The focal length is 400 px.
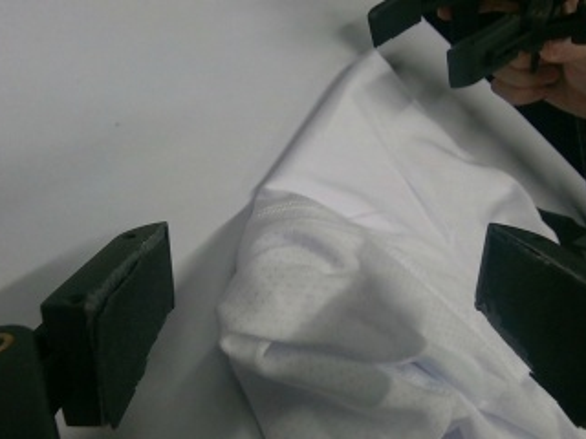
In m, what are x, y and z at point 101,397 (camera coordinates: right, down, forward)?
(-0.031, 0.029, 0.063)

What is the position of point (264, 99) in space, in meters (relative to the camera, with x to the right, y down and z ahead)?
(-0.014, -0.058, 0.191)

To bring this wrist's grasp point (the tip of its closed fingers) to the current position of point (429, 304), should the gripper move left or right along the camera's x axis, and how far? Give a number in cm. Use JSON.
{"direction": "right", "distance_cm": 3.3}

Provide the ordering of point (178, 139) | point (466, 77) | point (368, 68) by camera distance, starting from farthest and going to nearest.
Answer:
point (368, 68) → point (466, 77) → point (178, 139)

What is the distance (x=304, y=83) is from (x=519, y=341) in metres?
0.174

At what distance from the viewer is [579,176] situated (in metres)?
0.414

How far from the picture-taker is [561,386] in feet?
0.237

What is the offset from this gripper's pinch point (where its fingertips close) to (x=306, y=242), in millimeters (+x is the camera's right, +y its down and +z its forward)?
(-5, -1, 2)

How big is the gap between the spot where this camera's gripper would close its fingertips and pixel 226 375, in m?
0.047

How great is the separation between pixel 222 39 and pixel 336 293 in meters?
0.152

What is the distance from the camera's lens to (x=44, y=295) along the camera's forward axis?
0.323ft

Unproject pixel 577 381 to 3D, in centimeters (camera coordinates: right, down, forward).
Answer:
(4.9, 2.8, 6.8)

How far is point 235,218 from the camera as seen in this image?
144 millimetres

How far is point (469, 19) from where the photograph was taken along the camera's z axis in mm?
265

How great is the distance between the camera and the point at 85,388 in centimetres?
6.2

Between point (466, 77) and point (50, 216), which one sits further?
point (466, 77)

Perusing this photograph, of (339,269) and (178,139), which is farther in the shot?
(178,139)

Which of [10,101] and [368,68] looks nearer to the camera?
[10,101]

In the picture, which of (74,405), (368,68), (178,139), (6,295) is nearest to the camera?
(74,405)

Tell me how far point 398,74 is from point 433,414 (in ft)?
0.822

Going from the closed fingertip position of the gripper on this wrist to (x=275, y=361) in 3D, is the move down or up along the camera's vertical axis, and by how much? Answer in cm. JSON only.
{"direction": "down", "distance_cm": 2.8}

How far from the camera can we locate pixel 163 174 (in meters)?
0.137

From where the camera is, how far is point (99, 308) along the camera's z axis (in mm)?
63

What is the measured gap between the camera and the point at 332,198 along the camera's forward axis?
17.7cm

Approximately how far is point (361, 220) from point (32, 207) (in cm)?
12.5

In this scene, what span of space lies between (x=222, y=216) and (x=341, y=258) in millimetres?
49

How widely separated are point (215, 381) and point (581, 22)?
0.899 feet
